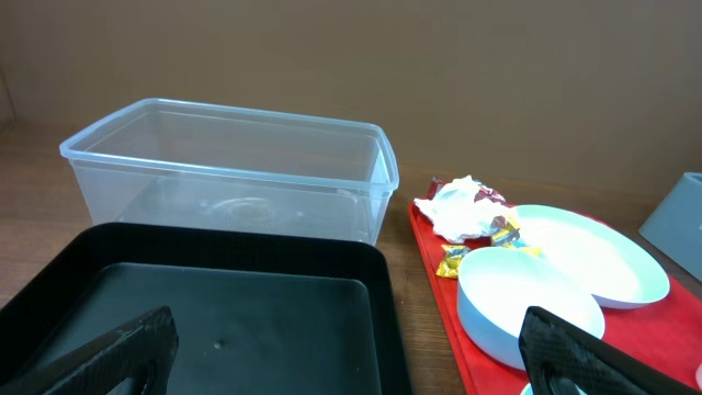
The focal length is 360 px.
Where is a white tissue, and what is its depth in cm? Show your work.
Pixel: (462, 217)
Opposite edges: (451, 184), (478, 238)
Span in the image = sqrt((478 - 451)^2 + (238 - 184)^2) = 60 px
True span ≈ 7.1 cm
Distance = focal length * true span / span in the image = 360 * 7.1 / 60 = 42.6 cm
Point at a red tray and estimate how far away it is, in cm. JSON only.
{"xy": [654, 333], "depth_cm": 34.8}
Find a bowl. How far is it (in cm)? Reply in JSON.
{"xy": [510, 281], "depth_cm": 34.7}
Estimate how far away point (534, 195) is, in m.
0.591
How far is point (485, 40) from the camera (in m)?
0.533
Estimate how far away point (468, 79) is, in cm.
56.1
